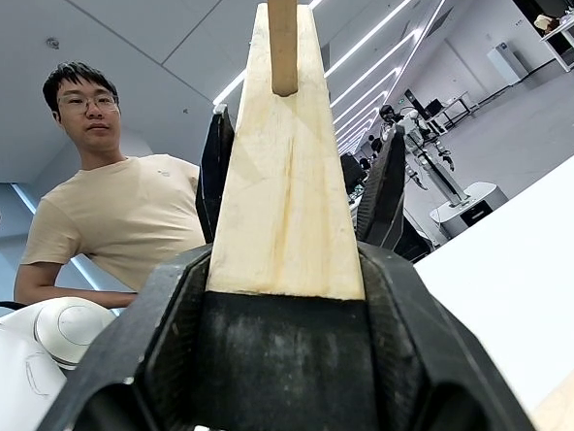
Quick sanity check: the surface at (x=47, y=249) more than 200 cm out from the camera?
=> nope
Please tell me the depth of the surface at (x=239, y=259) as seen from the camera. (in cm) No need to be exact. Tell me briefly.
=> From the lens, the surface at (x=239, y=259) is about 7 cm away.
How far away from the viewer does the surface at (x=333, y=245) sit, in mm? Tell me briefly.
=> In camera coordinates, the surface at (x=333, y=245) has a depth of 75 mm.
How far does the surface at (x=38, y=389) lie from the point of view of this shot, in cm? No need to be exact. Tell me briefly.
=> Along the camera's viewing axis, the surface at (x=38, y=389) is 19 cm out.
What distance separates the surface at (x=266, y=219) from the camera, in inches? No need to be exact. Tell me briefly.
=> The distance from the camera to the surface at (x=266, y=219) is 3 in.
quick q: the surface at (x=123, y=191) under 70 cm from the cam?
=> nope
